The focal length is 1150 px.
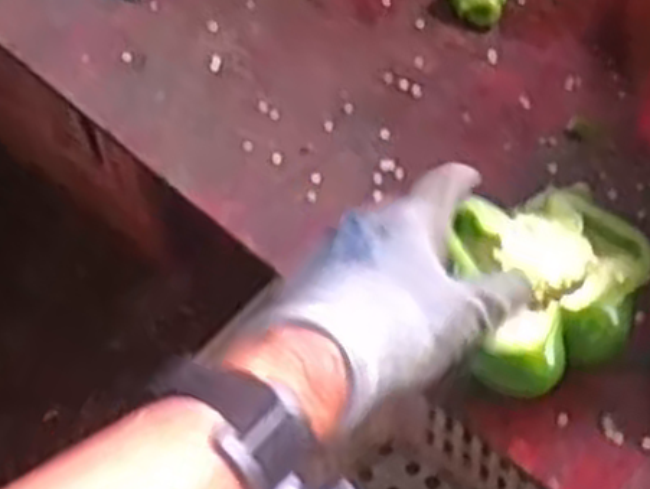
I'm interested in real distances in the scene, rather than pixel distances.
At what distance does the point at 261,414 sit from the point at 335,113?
0.303 metres

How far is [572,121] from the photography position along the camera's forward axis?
640 millimetres

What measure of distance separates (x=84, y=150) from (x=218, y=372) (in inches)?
23.45

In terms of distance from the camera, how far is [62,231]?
1.079 meters

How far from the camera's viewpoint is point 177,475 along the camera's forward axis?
353 millimetres

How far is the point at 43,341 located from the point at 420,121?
575mm

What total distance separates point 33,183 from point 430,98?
0.522m

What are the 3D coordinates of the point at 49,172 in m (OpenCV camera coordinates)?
(-0.237, -0.062, 1.030)

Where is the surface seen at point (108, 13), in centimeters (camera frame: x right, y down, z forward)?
(-12.7, -13.6, 70.4)

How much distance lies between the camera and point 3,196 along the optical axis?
1.073 m

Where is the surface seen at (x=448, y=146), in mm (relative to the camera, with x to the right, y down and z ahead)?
(68, -54, 632)

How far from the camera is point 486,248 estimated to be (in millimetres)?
514

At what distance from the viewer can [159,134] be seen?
2.090 ft

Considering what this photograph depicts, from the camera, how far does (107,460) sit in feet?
1.140

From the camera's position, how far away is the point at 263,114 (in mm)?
647

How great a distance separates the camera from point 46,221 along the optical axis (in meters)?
1.076
